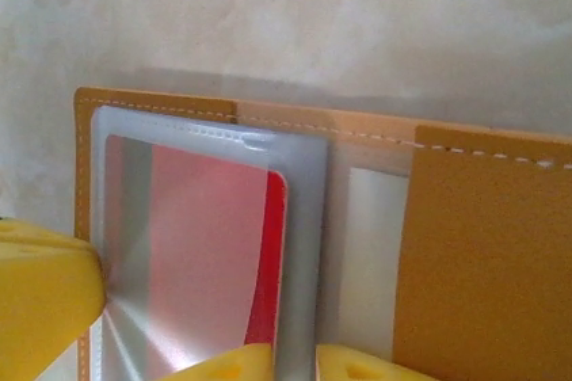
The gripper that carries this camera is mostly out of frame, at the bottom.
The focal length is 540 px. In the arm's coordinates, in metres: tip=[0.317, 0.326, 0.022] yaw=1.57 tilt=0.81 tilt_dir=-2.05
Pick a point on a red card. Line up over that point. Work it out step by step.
Red card: at (199, 237)
Spot straight below the gripper: (308, 365)
Gap right in the picture ≈ -0.027 m
Gap up in the picture ≈ 0.020 m
Picture right, in the arm's axes = (cos(yaw), sin(yaw)) = (cos(1.57), sin(1.57)) = (0.001, 1.000)
Picture up, in the arm's axes = (-sin(yaw), cos(yaw)) = (-1.000, 0.001)
Move = gap right × picture right + gap up × picture up = -0.027 × (0.001, 1.000) + 0.020 × (-1.000, 0.001) = (-0.020, -0.027) m
New position = tip + move = (0.317, 0.326) + (-0.020, -0.027) = (0.297, 0.299) m
Distance to move = √((-0.020)² + (-0.027)²) = 0.034 m
Lined up already (within 0.02 m)? 0.034 ≥ 0.02, so no
